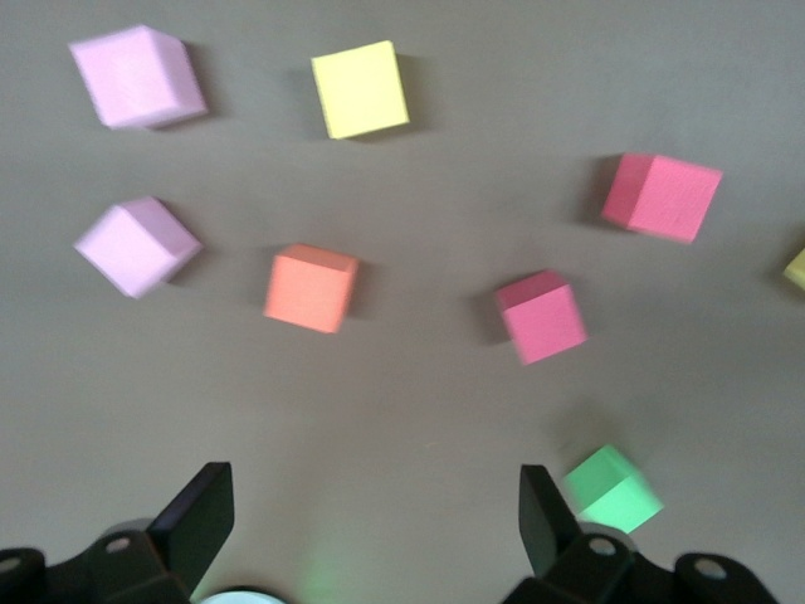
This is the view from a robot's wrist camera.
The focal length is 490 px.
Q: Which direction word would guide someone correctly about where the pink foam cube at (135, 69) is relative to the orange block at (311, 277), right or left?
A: left
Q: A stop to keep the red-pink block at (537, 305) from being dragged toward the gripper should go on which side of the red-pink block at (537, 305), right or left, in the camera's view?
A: left
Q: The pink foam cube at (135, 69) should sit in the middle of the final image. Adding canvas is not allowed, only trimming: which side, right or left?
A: right
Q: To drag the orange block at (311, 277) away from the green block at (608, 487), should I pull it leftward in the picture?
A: yes
